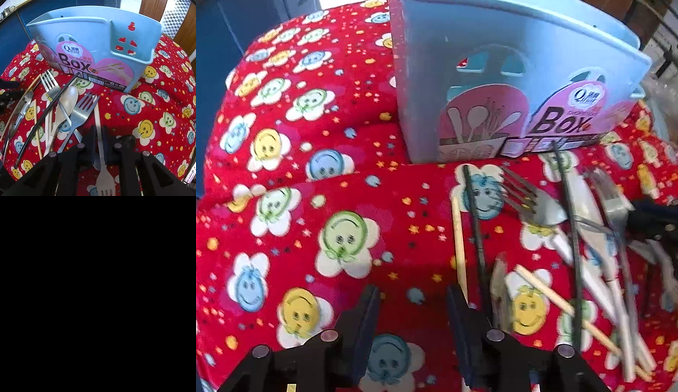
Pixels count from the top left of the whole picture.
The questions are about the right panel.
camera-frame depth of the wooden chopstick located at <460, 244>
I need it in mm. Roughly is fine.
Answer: around 131 millimetres
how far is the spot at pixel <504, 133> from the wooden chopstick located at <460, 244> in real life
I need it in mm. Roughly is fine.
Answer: around 71 millimetres
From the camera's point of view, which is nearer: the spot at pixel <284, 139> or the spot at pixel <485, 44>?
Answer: the spot at pixel <485, 44>
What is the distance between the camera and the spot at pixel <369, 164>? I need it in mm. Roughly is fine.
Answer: around 165 millimetres
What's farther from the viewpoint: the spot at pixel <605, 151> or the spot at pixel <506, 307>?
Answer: the spot at pixel <605, 151>
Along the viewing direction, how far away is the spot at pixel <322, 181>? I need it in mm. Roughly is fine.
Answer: around 144 millimetres
